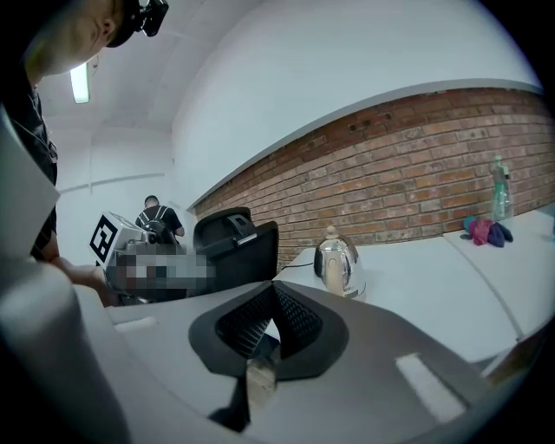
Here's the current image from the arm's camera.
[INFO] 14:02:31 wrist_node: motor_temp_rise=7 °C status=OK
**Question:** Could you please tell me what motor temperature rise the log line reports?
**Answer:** The log line reports a motor temperature rise of 7 °C.

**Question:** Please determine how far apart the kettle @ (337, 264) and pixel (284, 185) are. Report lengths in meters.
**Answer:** Around 0.694 m.

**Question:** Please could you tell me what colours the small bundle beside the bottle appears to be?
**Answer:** Pink, dark blue and purple

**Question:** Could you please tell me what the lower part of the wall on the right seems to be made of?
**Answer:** Reddish-brown bricks

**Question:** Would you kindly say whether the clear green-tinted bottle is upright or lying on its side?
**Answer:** The bottle is standing upright.

